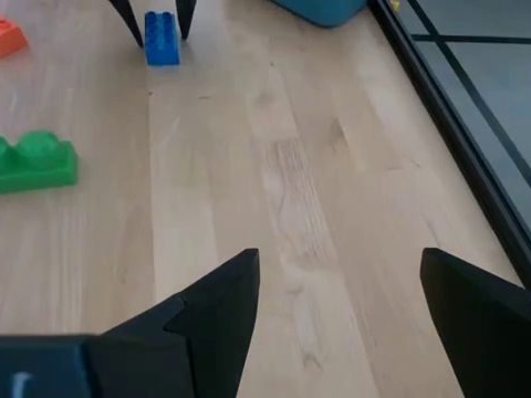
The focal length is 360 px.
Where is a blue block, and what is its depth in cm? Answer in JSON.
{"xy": [160, 27], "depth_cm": 37.4}
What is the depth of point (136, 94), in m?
0.35
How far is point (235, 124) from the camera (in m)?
0.35
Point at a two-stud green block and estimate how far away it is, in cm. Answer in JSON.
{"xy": [34, 165], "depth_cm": 26.2}
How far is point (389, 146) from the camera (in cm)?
37.1
